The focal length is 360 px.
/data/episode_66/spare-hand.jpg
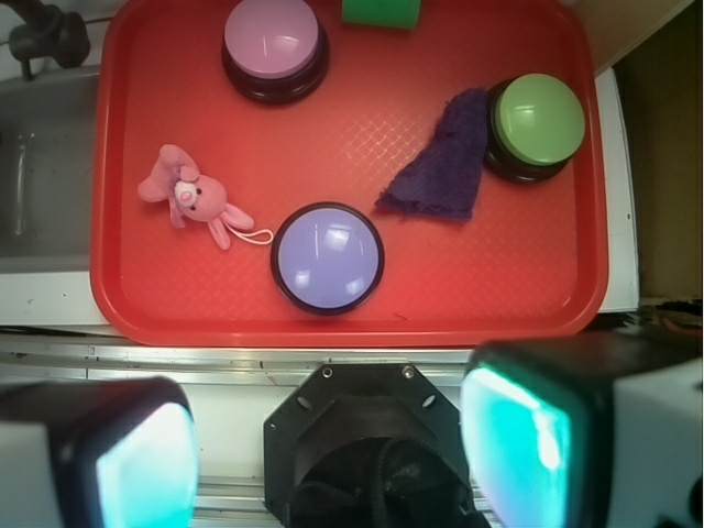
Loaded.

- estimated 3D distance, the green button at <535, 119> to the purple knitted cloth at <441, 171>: 82 mm.
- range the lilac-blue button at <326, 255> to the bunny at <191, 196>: 103 mm.
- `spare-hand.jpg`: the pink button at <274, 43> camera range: 260 mm.
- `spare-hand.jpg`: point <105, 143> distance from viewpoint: 275 mm.
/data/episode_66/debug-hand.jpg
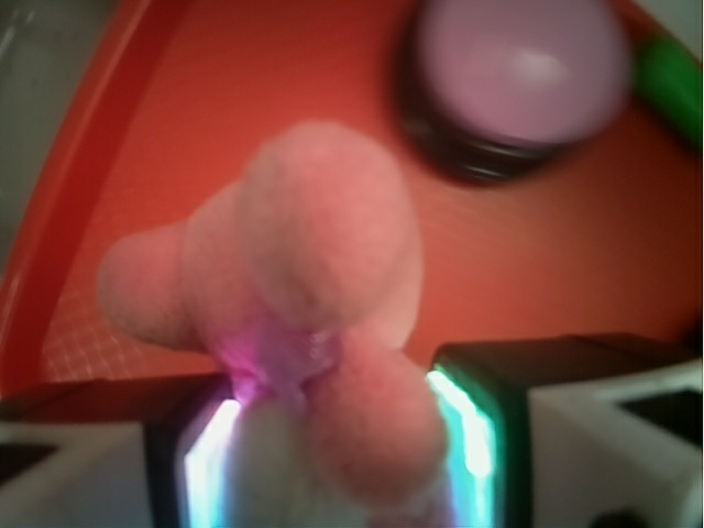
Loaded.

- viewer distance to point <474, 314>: 145 mm.
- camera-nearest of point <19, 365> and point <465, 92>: Point <465, 92>.
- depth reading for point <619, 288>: 147 mm.
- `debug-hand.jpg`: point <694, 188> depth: 147 mm.
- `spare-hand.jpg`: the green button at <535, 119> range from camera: 267 mm.
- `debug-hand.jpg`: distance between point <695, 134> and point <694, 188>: 26 mm.
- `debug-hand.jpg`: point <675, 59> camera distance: 120 mm.
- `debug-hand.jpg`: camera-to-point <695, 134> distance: 134 mm.
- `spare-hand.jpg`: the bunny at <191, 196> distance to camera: 252 mm.
